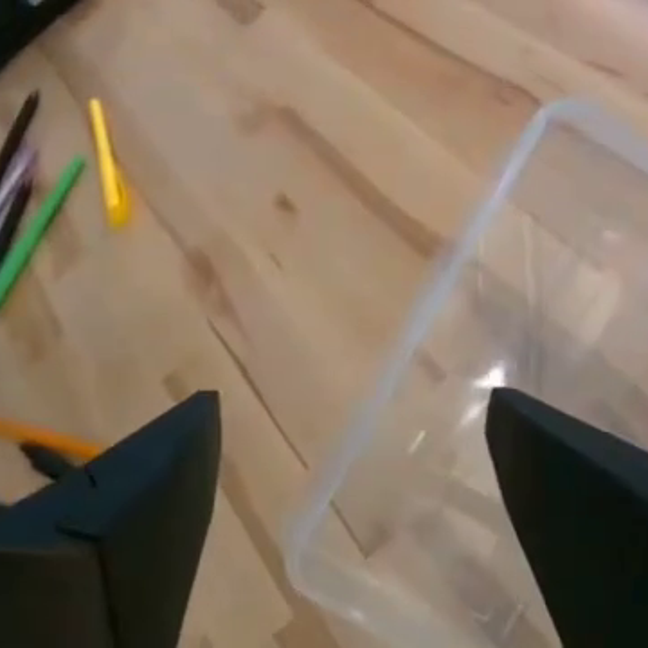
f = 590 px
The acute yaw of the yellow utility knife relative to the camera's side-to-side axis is 70°.
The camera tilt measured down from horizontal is 60°.
